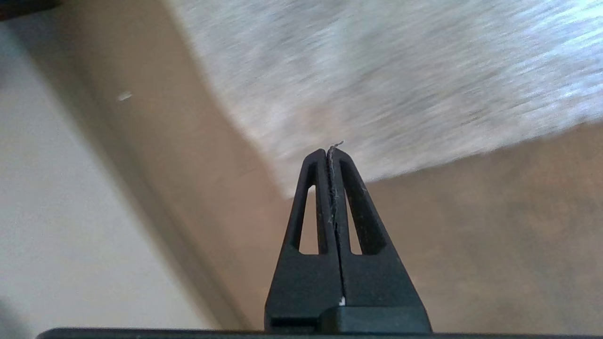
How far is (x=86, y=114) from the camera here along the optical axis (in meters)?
0.605

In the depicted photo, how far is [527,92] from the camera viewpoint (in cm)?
16.6

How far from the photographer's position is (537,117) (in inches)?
6.64

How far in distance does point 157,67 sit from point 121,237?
0.363 metres

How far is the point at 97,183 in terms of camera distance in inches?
23.51

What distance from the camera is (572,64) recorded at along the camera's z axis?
0.492 feet

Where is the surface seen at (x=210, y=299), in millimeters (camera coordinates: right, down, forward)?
(-200, 280, 662)

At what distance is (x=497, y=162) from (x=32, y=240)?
0.685 metres

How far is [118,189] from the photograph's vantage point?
2.017 feet

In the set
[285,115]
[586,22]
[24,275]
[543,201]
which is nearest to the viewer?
[586,22]

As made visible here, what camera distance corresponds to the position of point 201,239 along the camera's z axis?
0.639 m

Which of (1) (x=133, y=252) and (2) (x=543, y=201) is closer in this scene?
(2) (x=543, y=201)

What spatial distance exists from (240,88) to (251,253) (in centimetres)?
30.0

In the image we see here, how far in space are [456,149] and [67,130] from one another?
0.680 m

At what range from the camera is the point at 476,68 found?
177mm

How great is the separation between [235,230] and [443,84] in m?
0.414

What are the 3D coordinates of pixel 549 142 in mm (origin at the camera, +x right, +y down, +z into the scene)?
(145, -17, 177)

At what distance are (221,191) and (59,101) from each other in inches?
15.67

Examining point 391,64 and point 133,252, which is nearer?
point 391,64

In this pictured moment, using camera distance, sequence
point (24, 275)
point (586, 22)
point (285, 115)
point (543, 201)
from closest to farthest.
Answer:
1. point (586, 22)
2. point (543, 201)
3. point (285, 115)
4. point (24, 275)

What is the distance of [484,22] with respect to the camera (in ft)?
0.539

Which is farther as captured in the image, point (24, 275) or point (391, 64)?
point (24, 275)

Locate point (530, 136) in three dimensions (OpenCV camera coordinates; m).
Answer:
(0.133, -0.020, 0.176)
